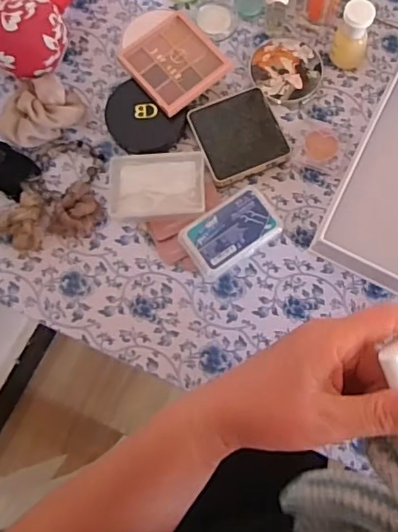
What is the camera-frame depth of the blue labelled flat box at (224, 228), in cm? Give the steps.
Edges: (191, 260), (271, 206)
Real span across the line of sight ~ 8.1 cm
Span in pixels = sqrt((271 - 191)**2 + (260 - 206)**2) = 97 px
Focal length ~ 540 px
Distance = focal length * real span / span in pixels = 540 * 8.1 / 97 = 45.1 cm
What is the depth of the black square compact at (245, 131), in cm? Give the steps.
Edges: (226, 97), (260, 174)
Real span across the line of sight ~ 7.5 cm
Span in pixels = sqrt((260 - 226)**2 + (174 - 97)**2) = 84 px
Distance = focal length * real span / span in pixels = 540 * 7.5 / 84 = 48.2 cm
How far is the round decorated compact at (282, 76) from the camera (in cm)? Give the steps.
Edges: (250, 71), (322, 71)
Real span across the line of sight ~ 6.9 cm
Span in pixels = 322 - 250 = 72 px
Distance = focal length * real span / span in pixels = 540 * 6.9 / 72 = 51.8 cm
